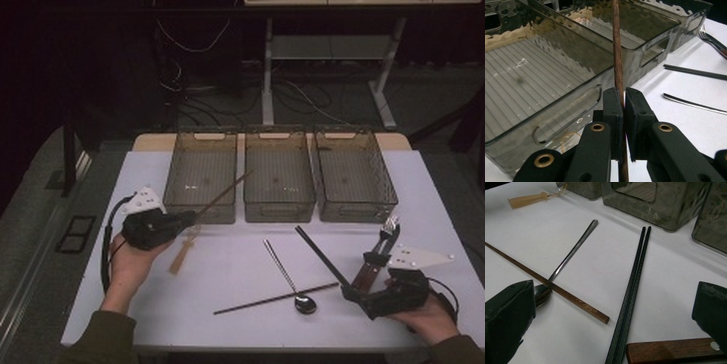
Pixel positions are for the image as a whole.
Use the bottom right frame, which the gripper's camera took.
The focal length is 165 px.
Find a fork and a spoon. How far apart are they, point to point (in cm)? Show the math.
Fork: pixel (679, 351), depth ~ 11.5 cm
Spoon: pixel (566, 260), depth ~ 21.2 cm
Difference in the image plane ~ 12.0 cm
Depth difference = 21.2 - 11.5 = 9.7 cm
Straight-line distance = sqrt(difference in the image plane**2 + depth difference**2) = sqrt(12.0**2 + 9.7**2) = 15.4 cm
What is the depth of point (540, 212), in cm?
32.2
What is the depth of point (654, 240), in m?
0.214
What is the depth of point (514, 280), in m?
0.201
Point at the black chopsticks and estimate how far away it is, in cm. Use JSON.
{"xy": [631, 292], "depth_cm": 16.4}
